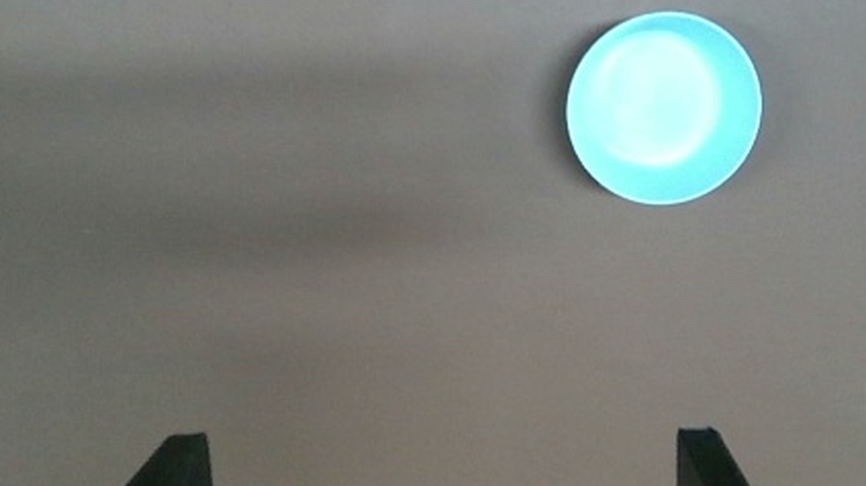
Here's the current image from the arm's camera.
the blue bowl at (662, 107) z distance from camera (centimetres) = 50.8
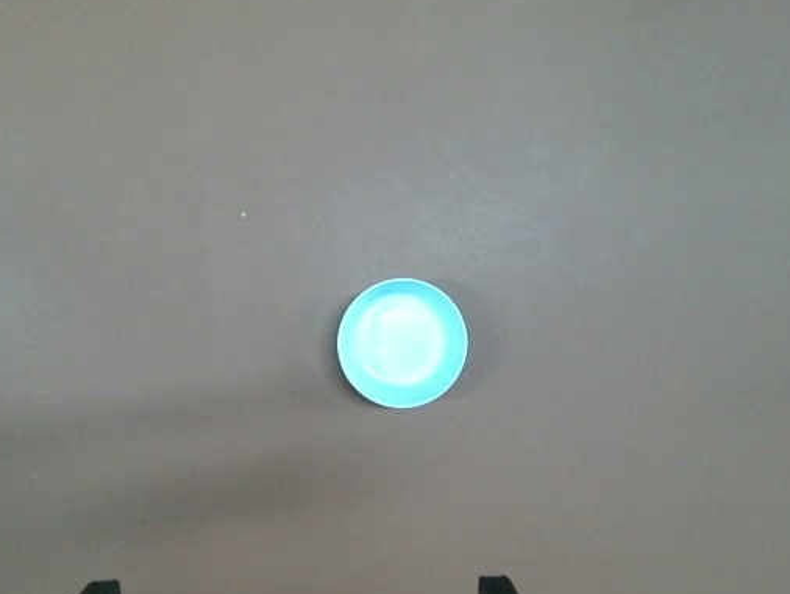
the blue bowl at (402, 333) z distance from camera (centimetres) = 58.4
